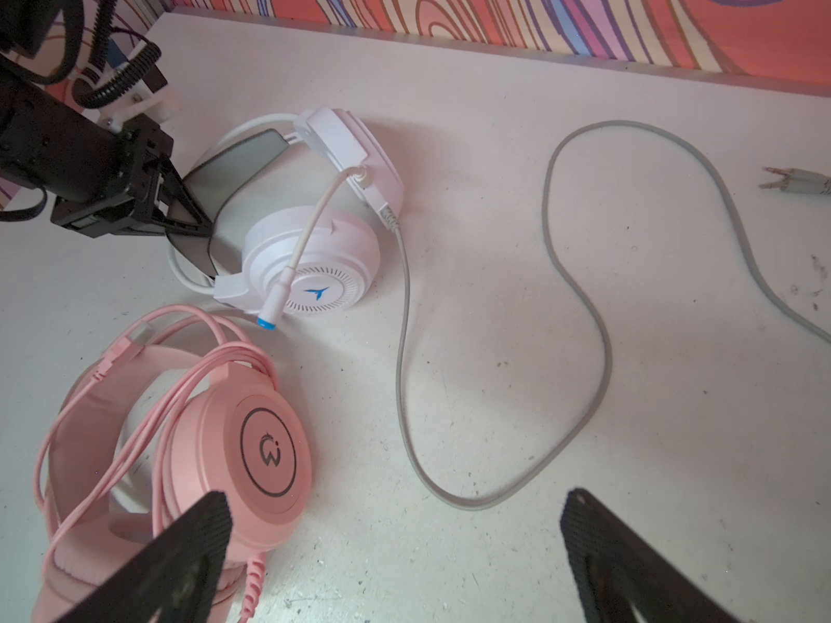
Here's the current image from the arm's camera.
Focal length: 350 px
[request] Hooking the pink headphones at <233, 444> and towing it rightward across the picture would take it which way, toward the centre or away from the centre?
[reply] toward the centre
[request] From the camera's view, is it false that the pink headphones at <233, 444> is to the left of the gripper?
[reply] no
